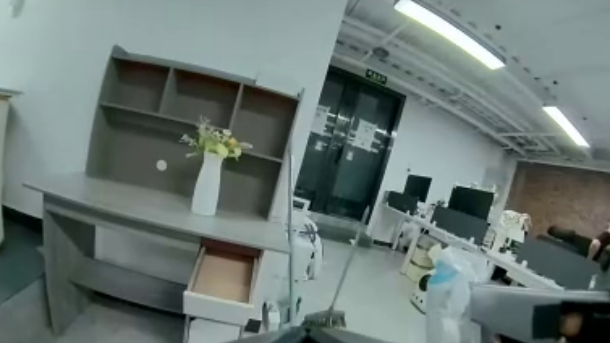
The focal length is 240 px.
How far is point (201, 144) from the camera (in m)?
0.863
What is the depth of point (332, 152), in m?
3.881
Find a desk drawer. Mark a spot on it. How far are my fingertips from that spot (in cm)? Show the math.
Where the fingertips would meet: at (313, 320), depth ≈ 11.0 cm
Desk drawer: at (224, 277), depth ≈ 79.4 cm
Ahead = object depth - fingertip depth = 79.4 - 11.0 = 68.4 cm
Right of the fingertips ≈ -25.4 cm
Down from the fingertips ≈ 18.3 cm
Distance = √(ahead² + right² + down²) = √(68.4² + (-25.4)² + 18.3²) = 75.2 cm
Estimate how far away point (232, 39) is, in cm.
101.2
